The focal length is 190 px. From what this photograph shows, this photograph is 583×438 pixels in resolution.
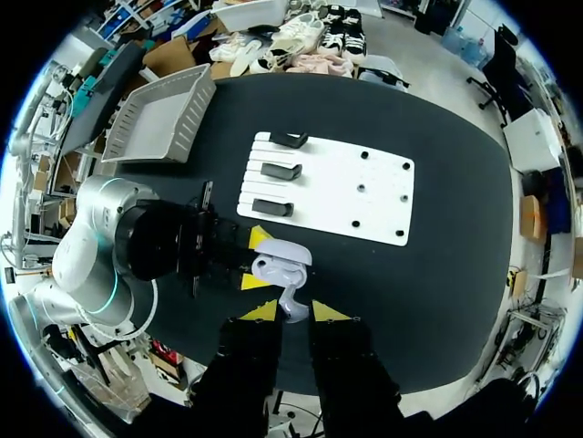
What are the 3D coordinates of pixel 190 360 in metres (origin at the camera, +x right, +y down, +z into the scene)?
(-0.858, 1.080, 1.128)

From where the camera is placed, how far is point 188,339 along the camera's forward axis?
342 mm

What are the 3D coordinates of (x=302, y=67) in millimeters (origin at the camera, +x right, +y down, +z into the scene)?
(26, -560, 495)

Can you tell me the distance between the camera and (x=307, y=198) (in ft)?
1.017

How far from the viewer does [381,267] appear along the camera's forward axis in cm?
30.1

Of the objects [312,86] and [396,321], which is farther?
[312,86]

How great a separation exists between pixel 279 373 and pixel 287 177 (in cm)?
38.3

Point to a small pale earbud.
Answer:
(291,301)

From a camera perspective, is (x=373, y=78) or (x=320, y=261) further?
(x=373, y=78)

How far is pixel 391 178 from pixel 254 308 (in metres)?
0.335

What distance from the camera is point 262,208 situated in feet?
0.957

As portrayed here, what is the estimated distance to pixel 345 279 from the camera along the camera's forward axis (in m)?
0.308

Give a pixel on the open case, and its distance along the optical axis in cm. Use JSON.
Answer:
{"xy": [276, 266], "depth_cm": 16.5}

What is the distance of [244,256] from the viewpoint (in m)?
0.185

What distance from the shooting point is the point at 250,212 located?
1.055 feet

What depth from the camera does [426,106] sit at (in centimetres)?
29.3

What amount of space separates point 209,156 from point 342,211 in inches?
11.12

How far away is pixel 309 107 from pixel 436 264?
389 mm

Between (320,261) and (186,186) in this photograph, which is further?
(186,186)
